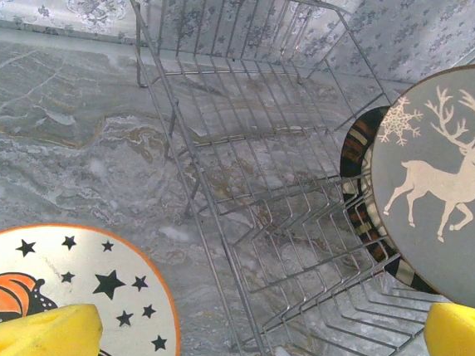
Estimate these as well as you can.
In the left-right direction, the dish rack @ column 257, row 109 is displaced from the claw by 0.8 centimeters to the left.
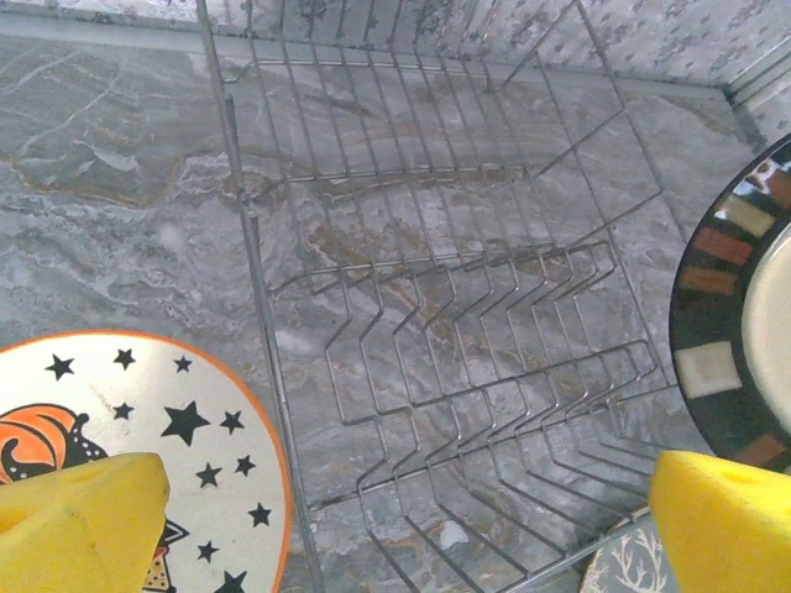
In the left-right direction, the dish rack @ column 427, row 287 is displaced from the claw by 1.6 centimeters to the right.
